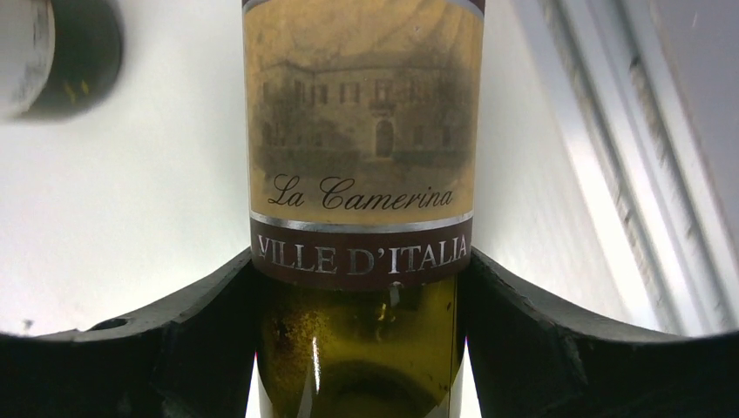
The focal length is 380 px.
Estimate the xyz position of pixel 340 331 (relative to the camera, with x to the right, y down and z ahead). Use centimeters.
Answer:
(-0.7, 3.2, 10.0)

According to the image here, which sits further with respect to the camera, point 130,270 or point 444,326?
point 130,270

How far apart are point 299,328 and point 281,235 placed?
26mm

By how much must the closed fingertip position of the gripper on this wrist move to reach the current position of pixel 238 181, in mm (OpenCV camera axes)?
(-60, -30, 29)

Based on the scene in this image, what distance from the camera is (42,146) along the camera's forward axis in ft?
0.610

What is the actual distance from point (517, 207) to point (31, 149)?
237mm

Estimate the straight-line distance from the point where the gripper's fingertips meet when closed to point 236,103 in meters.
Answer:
0.090

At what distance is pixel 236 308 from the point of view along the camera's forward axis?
10.5 cm

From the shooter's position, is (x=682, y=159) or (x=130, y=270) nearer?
(x=682, y=159)

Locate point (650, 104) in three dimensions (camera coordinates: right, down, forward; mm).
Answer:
(125, -47, 165)

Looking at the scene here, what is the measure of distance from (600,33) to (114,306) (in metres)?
0.272

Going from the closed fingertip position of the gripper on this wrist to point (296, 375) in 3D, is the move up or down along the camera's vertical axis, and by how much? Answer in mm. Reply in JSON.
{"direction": "down", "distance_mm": 29}

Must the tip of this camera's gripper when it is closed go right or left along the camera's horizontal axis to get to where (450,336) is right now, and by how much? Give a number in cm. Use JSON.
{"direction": "right", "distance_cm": 2.6}

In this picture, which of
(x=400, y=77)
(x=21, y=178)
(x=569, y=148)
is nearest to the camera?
(x=400, y=77)

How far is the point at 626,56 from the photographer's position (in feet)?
0.533

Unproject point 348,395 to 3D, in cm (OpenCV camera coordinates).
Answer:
(-0.5, 5.0, 10.1)

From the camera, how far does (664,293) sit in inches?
6.94

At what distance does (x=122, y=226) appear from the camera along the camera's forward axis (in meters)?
0.190

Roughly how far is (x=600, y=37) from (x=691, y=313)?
0.136 metres

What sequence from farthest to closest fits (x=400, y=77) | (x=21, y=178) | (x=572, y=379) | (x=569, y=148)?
(x=21, y=178), (x=569, y=148), (x=400, y=77), (x=572, y=379)

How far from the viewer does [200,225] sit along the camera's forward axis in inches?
7.29

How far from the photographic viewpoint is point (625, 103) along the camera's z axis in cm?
16.4

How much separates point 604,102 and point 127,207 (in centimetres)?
23.0

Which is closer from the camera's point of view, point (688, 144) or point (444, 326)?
point (444, 326)

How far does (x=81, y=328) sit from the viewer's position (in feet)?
0.675

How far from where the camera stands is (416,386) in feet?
0.341

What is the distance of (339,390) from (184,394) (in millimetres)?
40
